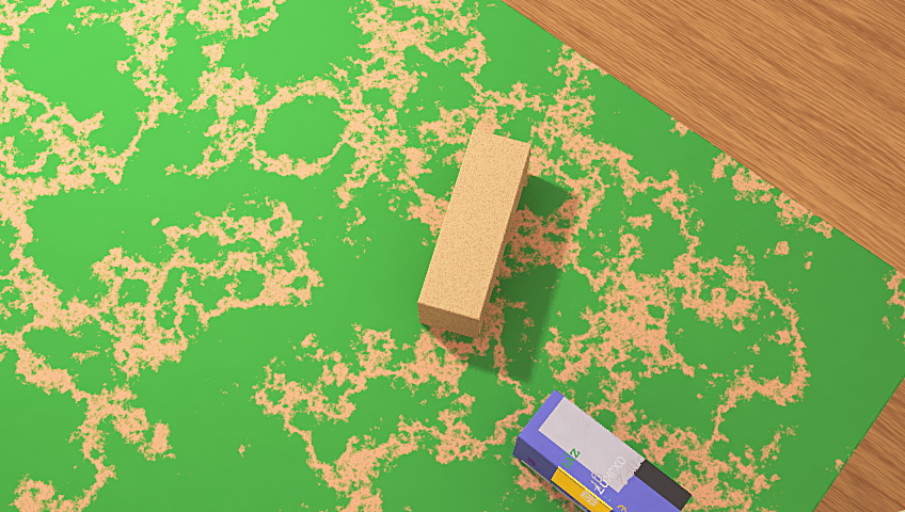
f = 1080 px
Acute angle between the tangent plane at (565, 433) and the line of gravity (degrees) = 90
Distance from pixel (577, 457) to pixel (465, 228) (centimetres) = 19.6
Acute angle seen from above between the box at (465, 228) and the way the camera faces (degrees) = 17
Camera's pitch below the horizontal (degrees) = 70
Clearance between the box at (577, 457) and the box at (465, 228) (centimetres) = 7.8
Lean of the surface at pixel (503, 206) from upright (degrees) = 90
